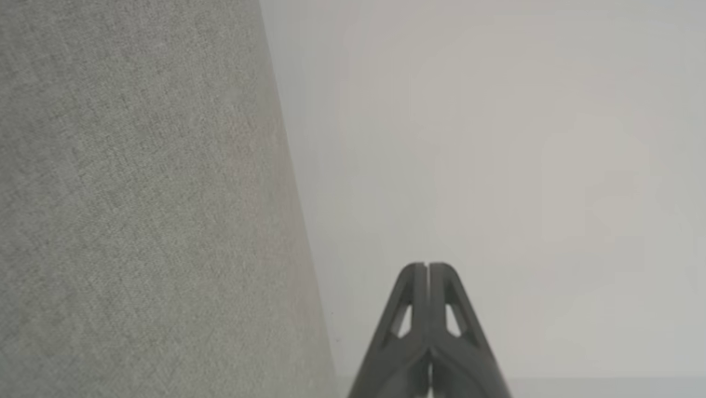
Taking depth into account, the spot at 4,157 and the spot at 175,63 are 10.7 cm apart.
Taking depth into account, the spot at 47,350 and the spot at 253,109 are 21.1 cm apart.
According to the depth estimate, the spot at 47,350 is 17.8 cm from the camera.
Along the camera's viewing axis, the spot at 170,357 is 23.9 cm out.
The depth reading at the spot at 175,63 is 25.3 cm.
